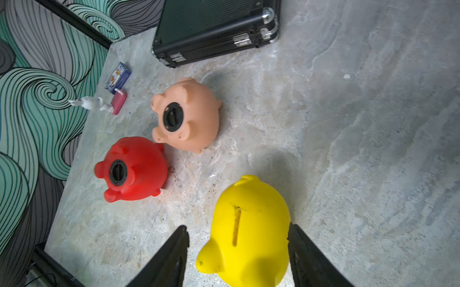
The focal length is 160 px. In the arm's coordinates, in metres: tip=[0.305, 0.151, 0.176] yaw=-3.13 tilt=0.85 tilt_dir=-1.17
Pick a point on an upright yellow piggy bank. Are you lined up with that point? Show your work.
Upright yellow piggy bank: at (251, 199)
Where the gripper would land if lowered straight down: (267, 217)
Error right in the picture ≈ -0.016 m
Error up in the picture ≈ 0.017 m
Picture right, in the arm's axes = (cos(yaw), sin(yaw)) = (cos(-3.13), sin(-3.13)) = (-1.000, -0.012)
Picture up, in the arm's axes = (-sin(yaw), cos(yaw)) = (0.012, -1.000)
Move = error right × picture right + error up × picture up = -0.016 × (-1.000, -0.012) + 0.017 × (0.012, -1.000) = (0.016, -0.017) m
Goal = tip + move = (0.305, 0.151) + (0.016, -0.017) = (0.321, 0.134) m
Length of the move = √(0.016² + (-0.017)²) = 0.023 m
Lined up (within 0.02 m)? 0.023 ≥ 0.02, so no
